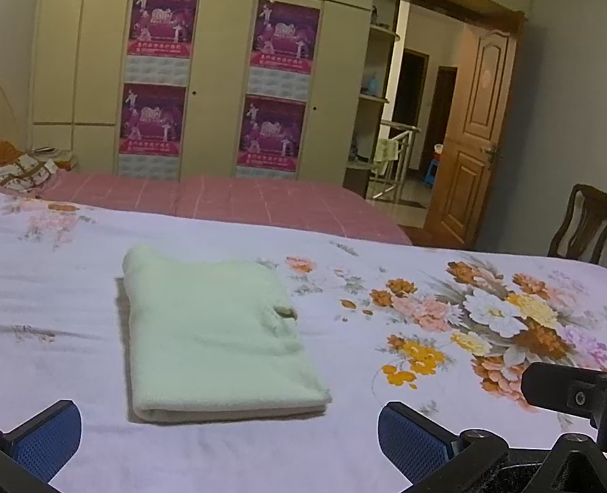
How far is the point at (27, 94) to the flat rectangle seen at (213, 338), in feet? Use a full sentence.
The actual distance between the point at (27, 94) and the flat rectangle seen at (213, 338) is close to 8.4 feet.

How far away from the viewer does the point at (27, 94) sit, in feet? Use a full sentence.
The range from the camera to the point at (27, 94) is 7.4 feet.

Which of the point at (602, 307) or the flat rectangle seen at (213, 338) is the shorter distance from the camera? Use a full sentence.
In this photo, of the point at (602, 307) and the flat rectangle seen at (213, 338), the one closer to the camera is the flat rectangle seen at (213, 338).

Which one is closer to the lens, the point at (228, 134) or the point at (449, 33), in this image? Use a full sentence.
Of the two, the point at (228, 134) and the point at (449, 33), the one nearest the camera is the point at (228, 134).

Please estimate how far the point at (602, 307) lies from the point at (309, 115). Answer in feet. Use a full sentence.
As the crow flies, the point at (602, 307) to the point at (309, 115) is 7.6 feet.

